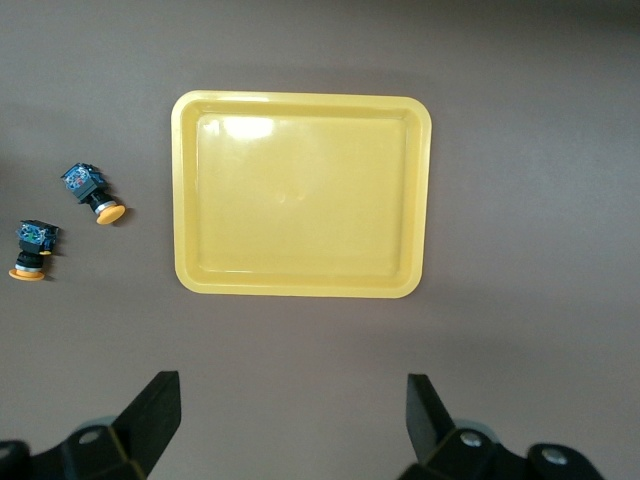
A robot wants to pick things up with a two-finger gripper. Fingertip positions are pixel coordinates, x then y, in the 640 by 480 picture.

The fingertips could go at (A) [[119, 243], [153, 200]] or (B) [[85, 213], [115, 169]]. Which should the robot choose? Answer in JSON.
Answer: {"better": "B", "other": "misses"}

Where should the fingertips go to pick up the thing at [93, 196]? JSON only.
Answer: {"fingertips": [[84, 206], [115, 180]]}

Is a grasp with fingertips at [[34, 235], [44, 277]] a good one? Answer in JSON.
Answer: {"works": false, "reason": "finger_hits_object"}

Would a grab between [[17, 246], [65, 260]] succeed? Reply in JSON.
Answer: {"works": true}

